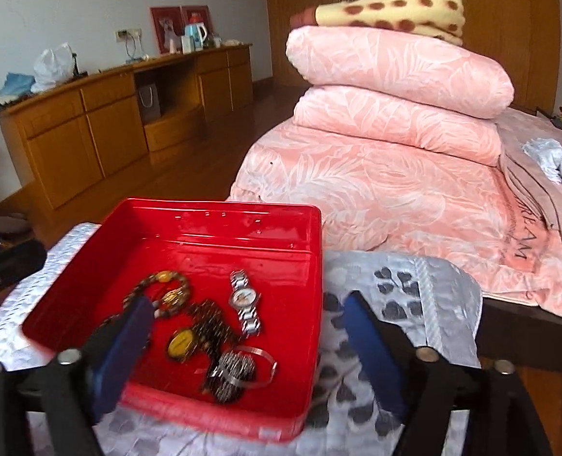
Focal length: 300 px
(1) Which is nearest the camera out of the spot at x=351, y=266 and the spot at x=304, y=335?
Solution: spot at x=304, y=335
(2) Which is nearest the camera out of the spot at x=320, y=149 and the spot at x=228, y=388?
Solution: spot at x=228, y=388
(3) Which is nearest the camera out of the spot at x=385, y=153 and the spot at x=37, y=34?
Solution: spot at x=385, y=153
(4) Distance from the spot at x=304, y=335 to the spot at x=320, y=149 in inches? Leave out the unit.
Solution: 22.8
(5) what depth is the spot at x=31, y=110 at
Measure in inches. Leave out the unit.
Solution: 38.0
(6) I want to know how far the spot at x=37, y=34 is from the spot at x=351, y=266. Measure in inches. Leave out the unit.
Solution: 83.1
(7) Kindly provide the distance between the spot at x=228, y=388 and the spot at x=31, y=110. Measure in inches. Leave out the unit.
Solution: 59.9
